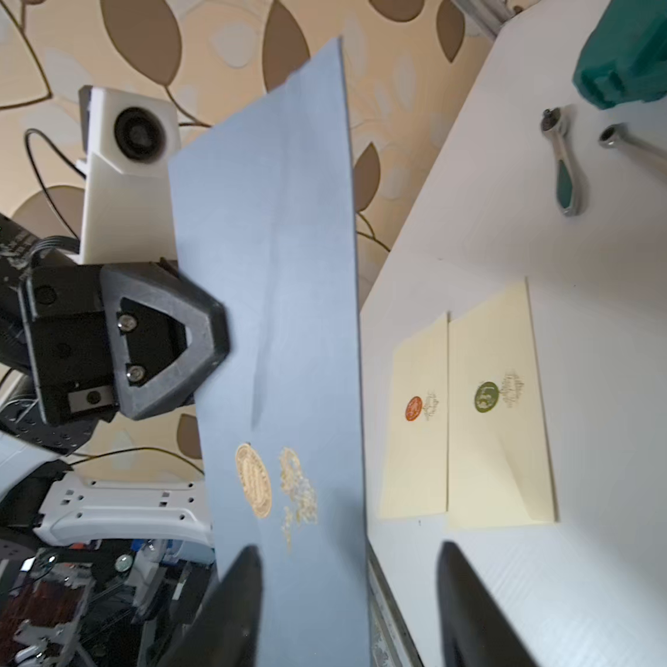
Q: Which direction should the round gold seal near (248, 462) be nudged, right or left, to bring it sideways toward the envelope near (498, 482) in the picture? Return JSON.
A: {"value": "right"}
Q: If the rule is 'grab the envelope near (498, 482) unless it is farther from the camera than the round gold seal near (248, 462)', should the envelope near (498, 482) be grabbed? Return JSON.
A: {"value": "no"}
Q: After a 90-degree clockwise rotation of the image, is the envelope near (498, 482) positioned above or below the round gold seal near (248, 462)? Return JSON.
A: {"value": "below"}
